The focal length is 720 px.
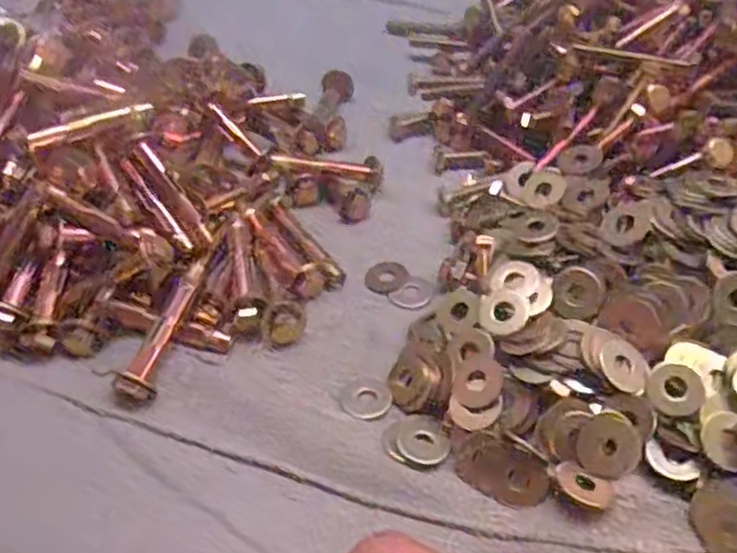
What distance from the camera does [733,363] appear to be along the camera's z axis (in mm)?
270

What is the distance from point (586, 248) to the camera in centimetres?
30.1

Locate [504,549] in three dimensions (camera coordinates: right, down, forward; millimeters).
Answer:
(48, 97, 253)

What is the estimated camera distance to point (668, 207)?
0.29m

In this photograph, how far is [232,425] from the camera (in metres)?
0.29

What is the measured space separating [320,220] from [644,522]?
0.692 feet

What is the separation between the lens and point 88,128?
329mm

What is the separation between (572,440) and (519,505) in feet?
0.10

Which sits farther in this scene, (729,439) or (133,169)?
(133,169)

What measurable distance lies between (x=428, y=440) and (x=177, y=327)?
118 millimetres

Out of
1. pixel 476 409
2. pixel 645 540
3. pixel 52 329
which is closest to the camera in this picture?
pixel 645 540

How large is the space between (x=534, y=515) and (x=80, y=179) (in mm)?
240

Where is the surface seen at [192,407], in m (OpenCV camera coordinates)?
(-0.072, 0.054, 0.296)

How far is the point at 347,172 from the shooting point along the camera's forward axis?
1.271 ft

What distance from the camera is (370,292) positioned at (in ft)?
1.13

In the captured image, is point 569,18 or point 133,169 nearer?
point 133,169

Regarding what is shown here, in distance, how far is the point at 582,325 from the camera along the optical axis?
28.1 centimetres

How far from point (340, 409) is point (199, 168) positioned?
153 millimetres

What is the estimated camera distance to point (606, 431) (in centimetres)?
26.9

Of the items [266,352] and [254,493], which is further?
[266,352]

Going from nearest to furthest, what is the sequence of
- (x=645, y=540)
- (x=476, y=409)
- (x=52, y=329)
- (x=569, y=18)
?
1. (x=645, y=540)
2. (x=476, y=409)
3. (x=52, y=329)
4. (x=569, y=18)

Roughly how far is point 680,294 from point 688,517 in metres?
0.08

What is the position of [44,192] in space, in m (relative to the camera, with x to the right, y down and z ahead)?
(-0.144, -0.037, 0.322)
